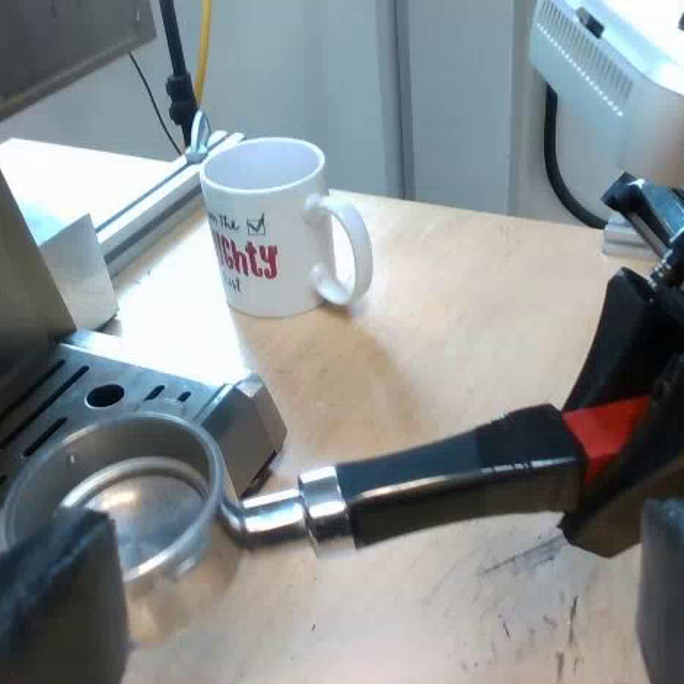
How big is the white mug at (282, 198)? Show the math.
True span ≈ 11.8 cm
Edges: (270, 137), (305, 309)
Apparent span = √((305 - 270)² + (309 - 137)²) = 176 px
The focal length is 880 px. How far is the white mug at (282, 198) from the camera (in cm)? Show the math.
Distance = focal length · true span / apparent span = 880 · 11.8 / 176 = 59.0 cm
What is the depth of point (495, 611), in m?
0.395
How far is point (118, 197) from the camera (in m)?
0.754
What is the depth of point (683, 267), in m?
0.242
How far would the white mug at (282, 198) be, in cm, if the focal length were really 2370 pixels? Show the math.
Distance = focal length · true span / apparent span = 2370 · 11.8 / 176 = 158.9 cm
